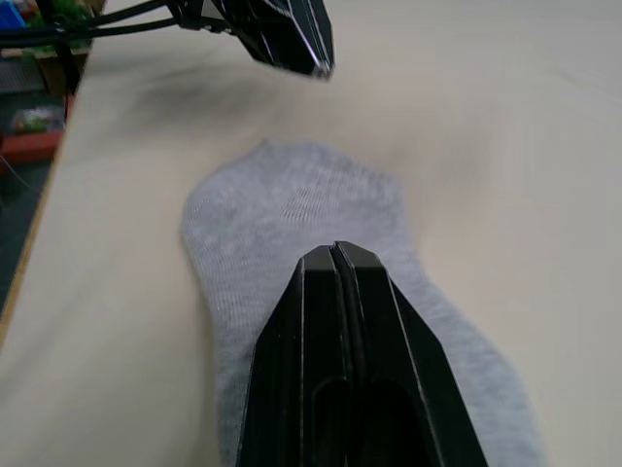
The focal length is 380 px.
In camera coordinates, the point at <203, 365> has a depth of 11.7 cm.
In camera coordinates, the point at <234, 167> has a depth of 17.0 cm.
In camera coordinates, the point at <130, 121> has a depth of 23.3 cm.
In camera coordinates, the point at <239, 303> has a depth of 12.1 cm.
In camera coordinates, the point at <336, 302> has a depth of 6.9 cm.
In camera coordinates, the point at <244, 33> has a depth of 15.3 cm.
